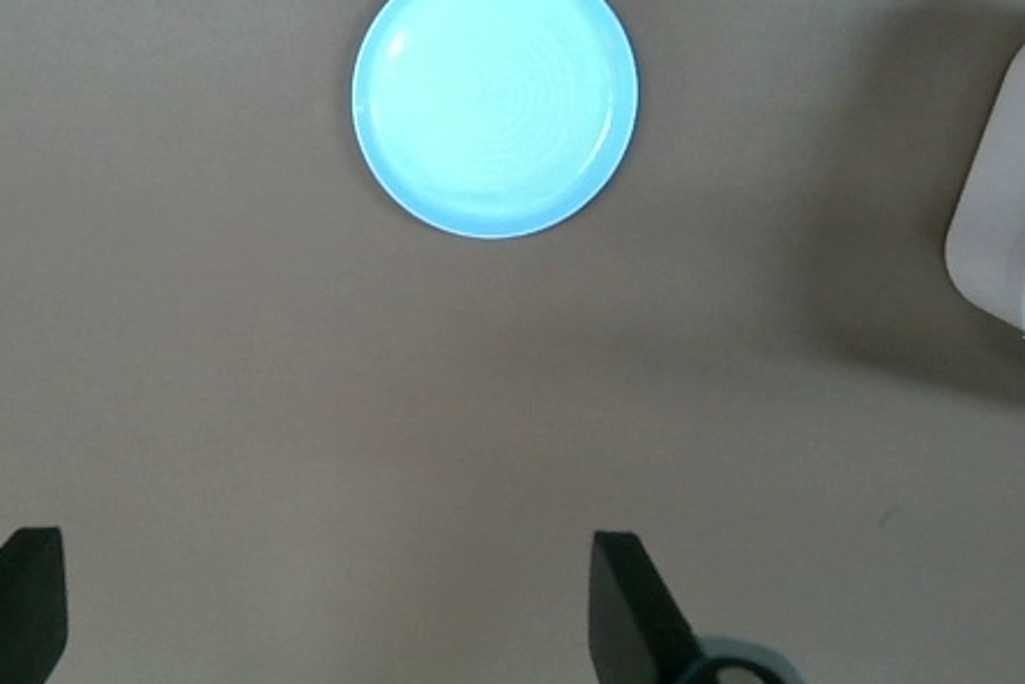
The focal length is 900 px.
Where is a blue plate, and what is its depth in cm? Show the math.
Position in the image: (496, 67)
Opposite edges: (353, 95), (636, 95)
Apparent size = 636 − 353 = 283 px
Actual size ≈ 18.6 cm
Depth = focal length × actual size ÷ apparent size = 900 × 18.6 ÷ 283 = 59.2 cm
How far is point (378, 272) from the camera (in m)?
0.63
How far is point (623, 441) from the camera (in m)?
0.64
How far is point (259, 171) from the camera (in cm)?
62.7
